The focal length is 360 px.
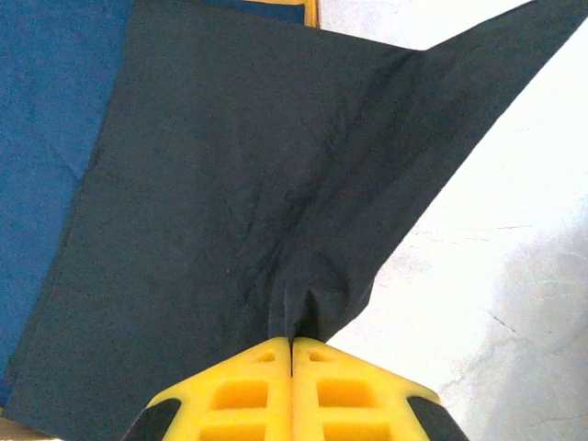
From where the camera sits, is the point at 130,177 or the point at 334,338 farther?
the point at 334,338

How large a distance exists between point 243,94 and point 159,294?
10.9 centimetres

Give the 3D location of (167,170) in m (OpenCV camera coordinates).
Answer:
(-0.060, -0.025, 0.179)

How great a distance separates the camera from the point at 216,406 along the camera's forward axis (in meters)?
0.067

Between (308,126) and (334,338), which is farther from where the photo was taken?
(334,338)

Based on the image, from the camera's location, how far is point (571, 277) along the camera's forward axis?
223 millimetres

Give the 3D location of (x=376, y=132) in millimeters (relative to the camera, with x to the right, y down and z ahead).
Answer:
(47, -48, 194)

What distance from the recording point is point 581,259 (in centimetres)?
22.2

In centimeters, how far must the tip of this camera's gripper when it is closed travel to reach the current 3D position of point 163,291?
10.7

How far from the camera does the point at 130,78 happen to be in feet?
0.556

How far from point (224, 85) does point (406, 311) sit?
16.4 centimetres

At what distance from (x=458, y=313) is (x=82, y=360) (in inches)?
8.24

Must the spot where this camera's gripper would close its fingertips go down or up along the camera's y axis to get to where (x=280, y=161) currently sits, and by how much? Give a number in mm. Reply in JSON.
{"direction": "up", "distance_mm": 67}

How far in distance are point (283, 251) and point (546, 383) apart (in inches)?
7.56

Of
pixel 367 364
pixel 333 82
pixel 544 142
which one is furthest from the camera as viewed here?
pixel 544 142

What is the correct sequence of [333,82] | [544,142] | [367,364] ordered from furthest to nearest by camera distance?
[544,142]
[333,82]
[367,364]

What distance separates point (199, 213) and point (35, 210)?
0.249 ft

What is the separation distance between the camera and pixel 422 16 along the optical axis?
0.671 ft

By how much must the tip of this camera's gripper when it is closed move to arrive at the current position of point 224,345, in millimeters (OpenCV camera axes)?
(-33, 27, 89)

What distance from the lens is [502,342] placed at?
223mm

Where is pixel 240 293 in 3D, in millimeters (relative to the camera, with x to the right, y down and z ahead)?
(-25, 37, 186)

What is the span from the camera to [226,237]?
0.612 feet

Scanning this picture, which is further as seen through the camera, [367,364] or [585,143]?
[585,143]

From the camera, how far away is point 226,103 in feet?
0.596

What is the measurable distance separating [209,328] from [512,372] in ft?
0.625

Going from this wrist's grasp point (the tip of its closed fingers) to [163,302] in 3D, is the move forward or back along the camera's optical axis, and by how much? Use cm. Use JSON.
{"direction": "forward", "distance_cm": 8.7}

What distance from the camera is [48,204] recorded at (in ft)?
0.556
